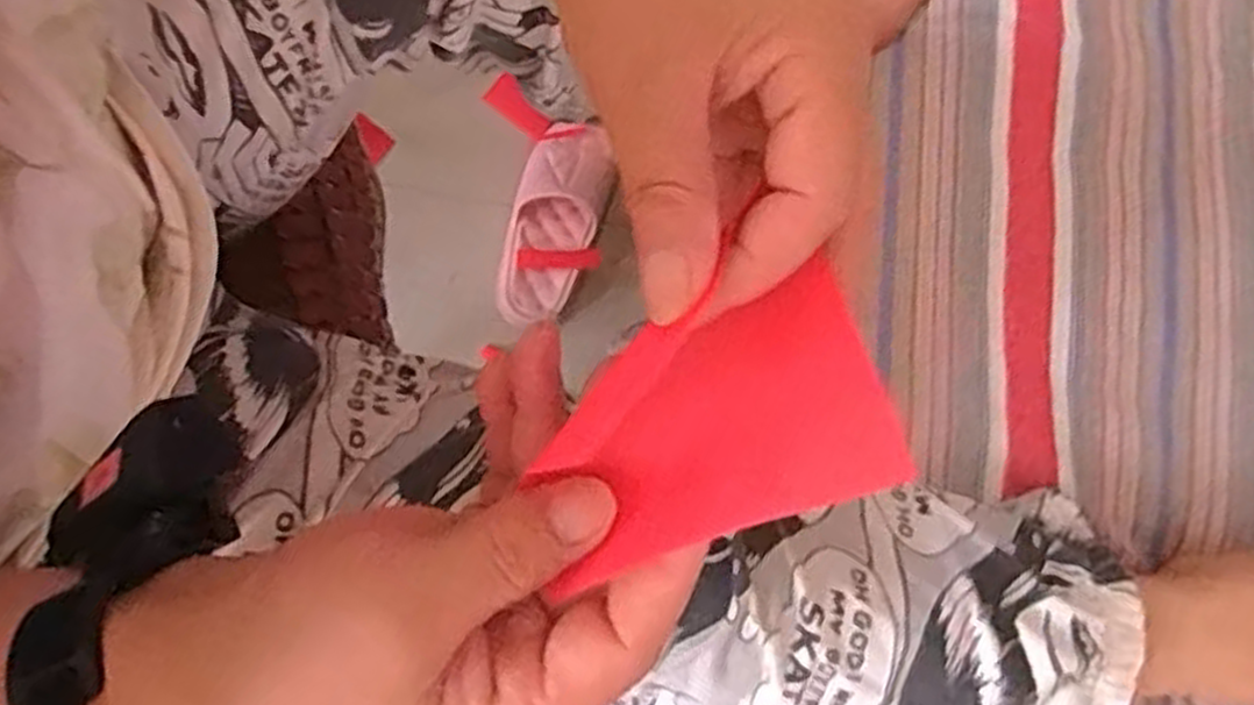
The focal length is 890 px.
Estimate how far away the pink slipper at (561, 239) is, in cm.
98.4
